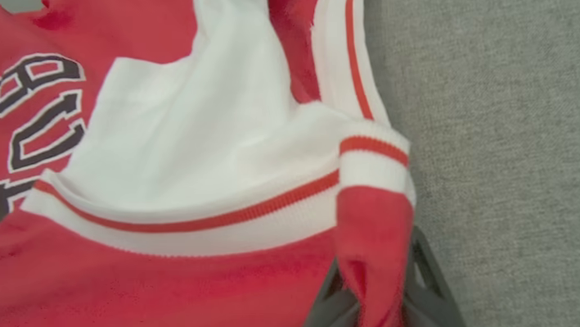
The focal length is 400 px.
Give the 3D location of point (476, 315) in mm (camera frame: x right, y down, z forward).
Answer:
(52, 43, 103)

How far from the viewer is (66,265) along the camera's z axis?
156 mm

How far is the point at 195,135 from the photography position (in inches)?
5.71

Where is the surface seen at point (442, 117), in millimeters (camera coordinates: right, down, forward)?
(53, -16, 136)

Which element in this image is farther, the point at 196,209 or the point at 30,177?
the point at 30,177

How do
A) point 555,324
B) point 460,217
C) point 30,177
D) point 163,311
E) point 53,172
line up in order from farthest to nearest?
point 30,177 > point 53,172 > point 163,311 > point 460,217 > point 555,324

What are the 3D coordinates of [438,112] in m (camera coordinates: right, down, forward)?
(0.052, -0.018, 0.137)

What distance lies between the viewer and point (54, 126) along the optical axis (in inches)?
7.73

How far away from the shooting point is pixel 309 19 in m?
0.17

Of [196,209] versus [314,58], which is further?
[314,58]

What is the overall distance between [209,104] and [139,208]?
0.04m

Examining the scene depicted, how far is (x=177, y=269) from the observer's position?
140 mm

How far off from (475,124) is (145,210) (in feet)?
0.37

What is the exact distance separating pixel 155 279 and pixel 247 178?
4.8 centimetres

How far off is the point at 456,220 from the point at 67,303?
0.14 m

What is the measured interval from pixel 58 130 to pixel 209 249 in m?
0.10

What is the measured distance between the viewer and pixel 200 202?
0.443 ft

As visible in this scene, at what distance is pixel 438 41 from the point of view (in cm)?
15.2

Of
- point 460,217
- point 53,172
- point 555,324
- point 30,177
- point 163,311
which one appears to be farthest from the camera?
point 30,177

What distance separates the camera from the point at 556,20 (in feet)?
0.45

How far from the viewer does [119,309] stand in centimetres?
14.6

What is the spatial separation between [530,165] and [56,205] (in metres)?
0.17

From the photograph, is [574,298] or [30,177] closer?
[574,298]
